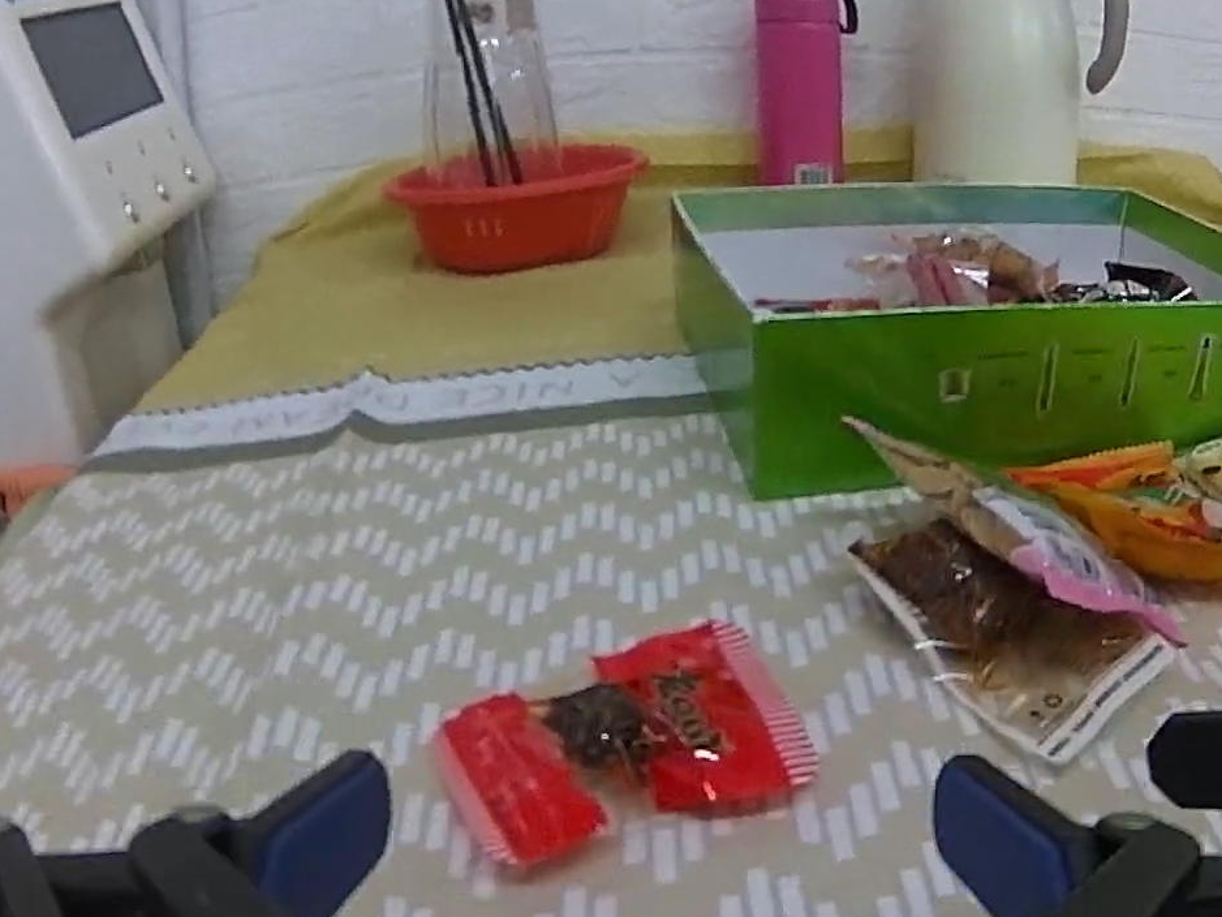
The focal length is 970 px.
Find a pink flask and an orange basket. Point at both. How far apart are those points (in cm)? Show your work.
Pink flask: pixel (807, 8), depth ~ 63.4 cm
Orange basket: pixel (553, 219), depth ~ 60.2 cm
Offset across the image ~ 25.3 cm
Depth offset = 63.4 - 60.2 = 3.2 cm
Distance = sqrt(offset across the image**2 + depth offset**2) = sqrt(25.3**2 + 3.2**2) = 25.5 cm
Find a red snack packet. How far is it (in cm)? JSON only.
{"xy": [726, 731], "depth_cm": 23.7}
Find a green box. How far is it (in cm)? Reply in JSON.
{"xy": [1008, 383], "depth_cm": 33.7}
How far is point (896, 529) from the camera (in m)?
0.332
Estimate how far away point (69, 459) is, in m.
0.586
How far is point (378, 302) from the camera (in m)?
0.586
